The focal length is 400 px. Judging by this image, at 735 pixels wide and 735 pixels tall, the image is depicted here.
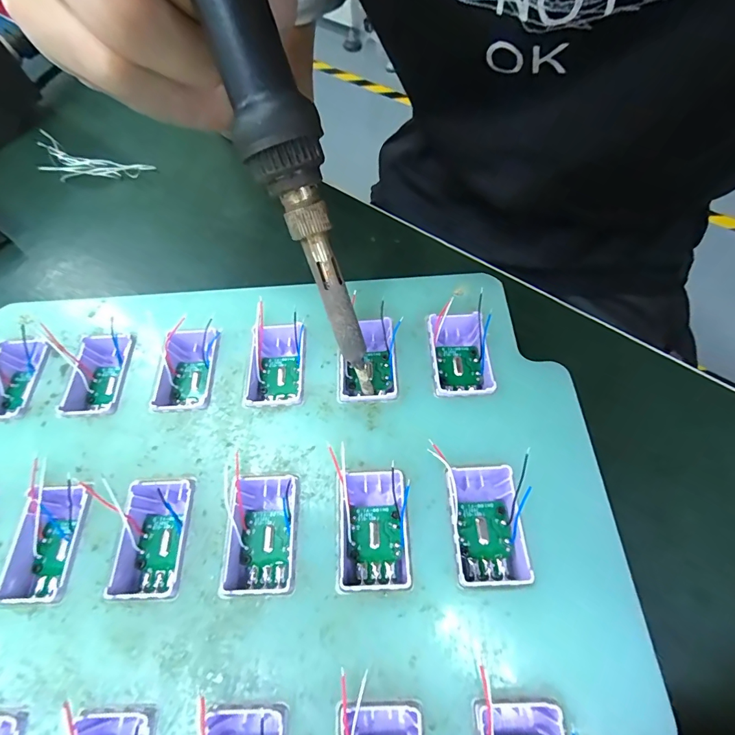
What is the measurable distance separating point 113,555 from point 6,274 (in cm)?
17.8

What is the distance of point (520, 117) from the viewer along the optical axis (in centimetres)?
28.2

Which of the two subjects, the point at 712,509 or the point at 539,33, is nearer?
the point at 712,509

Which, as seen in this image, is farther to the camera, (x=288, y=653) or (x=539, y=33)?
(x=539, y=33)

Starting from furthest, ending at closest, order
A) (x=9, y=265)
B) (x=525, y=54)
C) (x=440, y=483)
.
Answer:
(x=525, y=54) > (x=9, y=265) > (x=440, y=483)

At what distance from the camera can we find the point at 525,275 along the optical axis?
36.5 centimetres

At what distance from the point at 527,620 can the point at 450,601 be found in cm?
2.0

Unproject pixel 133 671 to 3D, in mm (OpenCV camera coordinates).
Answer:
(-59, 77, 101)

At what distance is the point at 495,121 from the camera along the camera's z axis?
28.8 centimetres

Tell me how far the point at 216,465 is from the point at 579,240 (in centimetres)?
34.2

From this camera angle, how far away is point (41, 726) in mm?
97

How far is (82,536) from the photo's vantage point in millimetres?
117

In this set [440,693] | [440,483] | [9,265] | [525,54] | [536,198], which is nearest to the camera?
[440,693]

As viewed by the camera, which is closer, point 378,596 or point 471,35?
point 378,596

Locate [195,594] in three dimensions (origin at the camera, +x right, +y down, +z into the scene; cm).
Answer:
(-4.7, 6.1, 10.9)

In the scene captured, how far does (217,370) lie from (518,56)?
26.1cm

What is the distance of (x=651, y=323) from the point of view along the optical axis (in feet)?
1.20

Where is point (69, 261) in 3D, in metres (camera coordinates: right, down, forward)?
(-0.156, -0.055, 0.210)

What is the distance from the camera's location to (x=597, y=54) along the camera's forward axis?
0.23 m

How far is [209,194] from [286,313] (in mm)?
120

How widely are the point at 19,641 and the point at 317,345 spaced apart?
0.380ft

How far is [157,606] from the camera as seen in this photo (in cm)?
10.8

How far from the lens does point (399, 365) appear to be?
0.14m
